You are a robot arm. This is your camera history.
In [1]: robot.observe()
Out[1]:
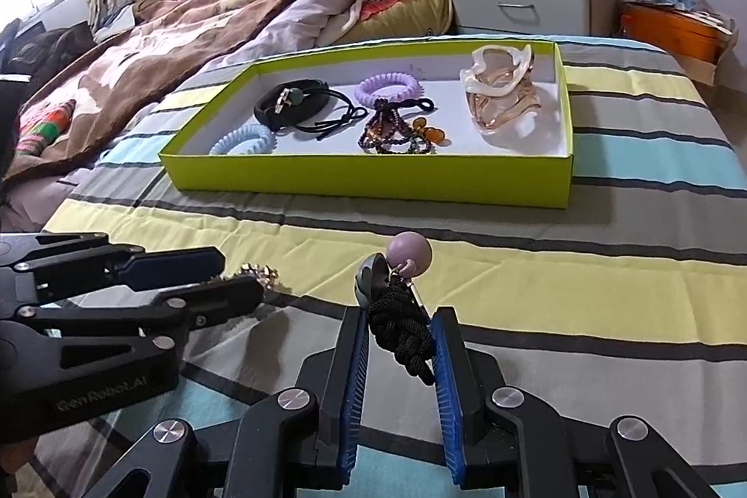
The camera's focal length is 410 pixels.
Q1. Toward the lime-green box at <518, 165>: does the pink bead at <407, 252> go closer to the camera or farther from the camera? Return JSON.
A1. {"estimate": "farther"}

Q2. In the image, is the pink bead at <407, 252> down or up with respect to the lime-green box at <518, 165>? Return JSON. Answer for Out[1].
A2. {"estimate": "down"}

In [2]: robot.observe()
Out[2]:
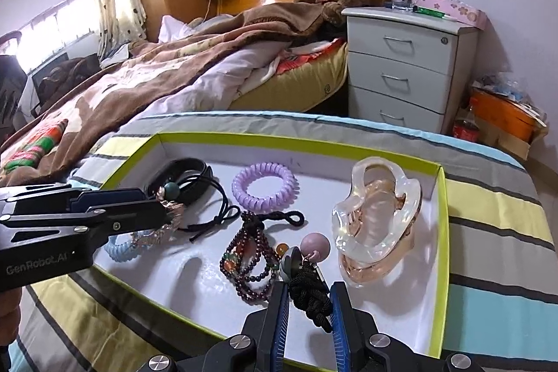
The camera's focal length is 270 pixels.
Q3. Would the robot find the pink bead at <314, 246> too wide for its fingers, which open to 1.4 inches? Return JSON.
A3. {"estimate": false}

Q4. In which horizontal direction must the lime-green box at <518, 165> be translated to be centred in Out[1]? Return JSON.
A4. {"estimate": "left"}

